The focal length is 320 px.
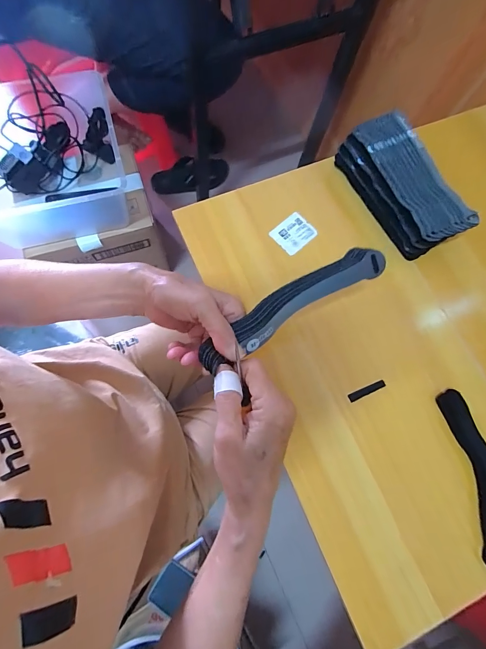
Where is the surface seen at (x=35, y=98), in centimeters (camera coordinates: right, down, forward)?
(-41.8, -45.4, 61.5)

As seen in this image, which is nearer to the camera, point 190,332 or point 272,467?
point 272,467

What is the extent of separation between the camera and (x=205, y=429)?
481 millimetres

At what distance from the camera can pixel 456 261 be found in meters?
0.496

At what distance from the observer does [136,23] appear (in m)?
0.559

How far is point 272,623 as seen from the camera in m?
0.792

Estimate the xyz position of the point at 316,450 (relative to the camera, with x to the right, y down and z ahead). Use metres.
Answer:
(0.089, 0.155, 0.402)

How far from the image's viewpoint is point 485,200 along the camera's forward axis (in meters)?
0.570

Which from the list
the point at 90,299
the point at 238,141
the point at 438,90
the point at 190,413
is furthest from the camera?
the point at 238,141

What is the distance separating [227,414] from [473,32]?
795 millimetres

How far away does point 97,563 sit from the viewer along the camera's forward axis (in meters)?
0.218

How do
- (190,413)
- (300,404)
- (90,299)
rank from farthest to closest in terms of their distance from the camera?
(190,413) > (300,404) > (90,299)

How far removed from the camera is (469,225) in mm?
439

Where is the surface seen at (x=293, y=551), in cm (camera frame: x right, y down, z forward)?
(11.2, 51.6, 74.7)

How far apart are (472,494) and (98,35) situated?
94.0 cm

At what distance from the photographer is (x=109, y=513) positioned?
0.243 metres

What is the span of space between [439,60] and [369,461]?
0.771m

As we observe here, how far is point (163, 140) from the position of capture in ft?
3.443

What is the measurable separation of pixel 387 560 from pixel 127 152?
0.915m

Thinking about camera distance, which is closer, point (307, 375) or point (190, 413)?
point (307, 375)

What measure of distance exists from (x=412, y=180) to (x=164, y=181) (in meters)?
0.851

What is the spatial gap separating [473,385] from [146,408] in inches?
17.00

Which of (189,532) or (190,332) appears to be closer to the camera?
(190,332)
